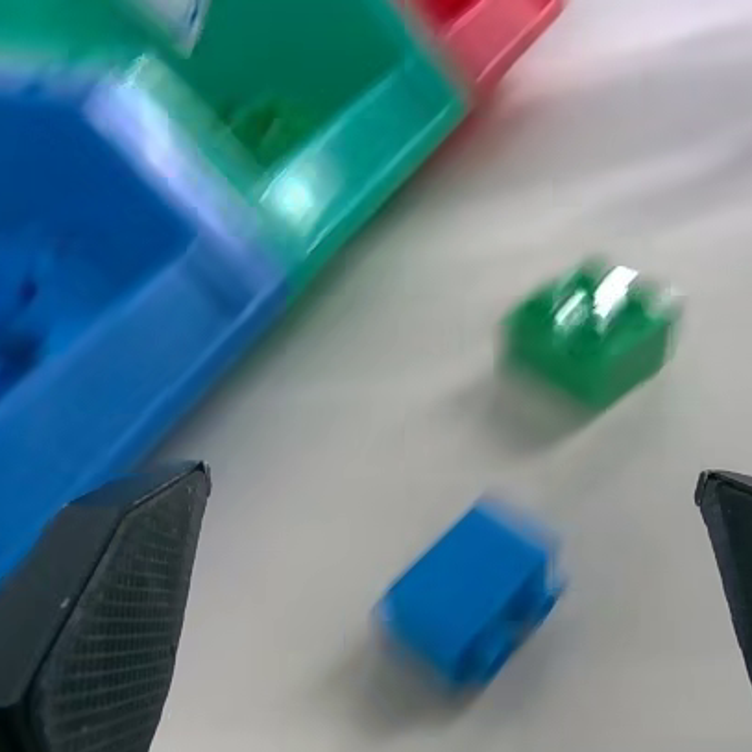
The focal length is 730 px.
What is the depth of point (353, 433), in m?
0.20
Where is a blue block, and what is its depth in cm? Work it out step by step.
Location: (472, 594)
Endpoints: (415, 661), (534, 525)
Size in the image = √((534 - 415)² + (661 - 525)²) = 181 px
Real size ≈ 3.6 cm
Distance = focal length · real size / size in the image = 730 · 3.6 / 181 = 14.5 cm
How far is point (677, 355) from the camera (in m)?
0.20
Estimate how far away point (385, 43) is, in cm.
26.2
